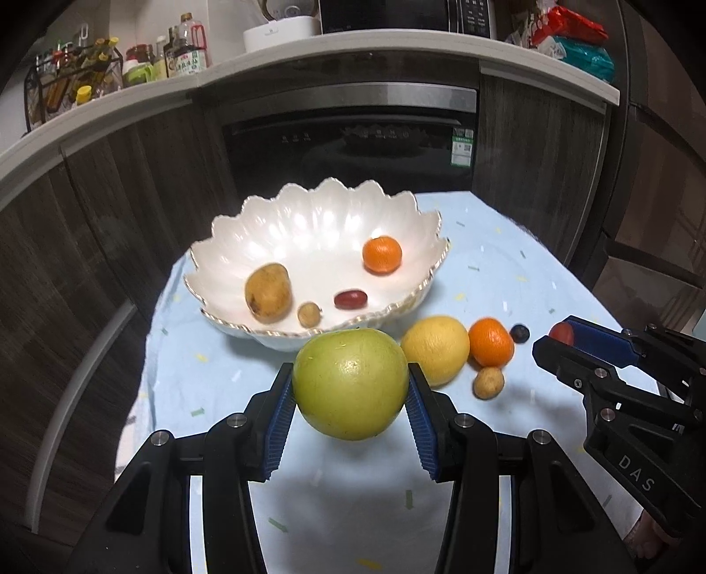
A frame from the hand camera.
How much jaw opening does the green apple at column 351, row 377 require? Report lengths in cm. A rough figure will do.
I'd say 4 centimeters.
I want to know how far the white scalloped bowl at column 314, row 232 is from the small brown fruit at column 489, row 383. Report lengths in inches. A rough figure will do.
Approximately 11 inches.
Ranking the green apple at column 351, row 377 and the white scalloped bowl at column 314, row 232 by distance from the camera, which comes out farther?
The white scalloped bowl is farther.
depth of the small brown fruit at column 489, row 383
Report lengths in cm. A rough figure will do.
Somewhere near 19 centimeters.
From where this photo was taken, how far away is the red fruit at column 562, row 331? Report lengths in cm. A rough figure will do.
Approximately 12 centimeters.
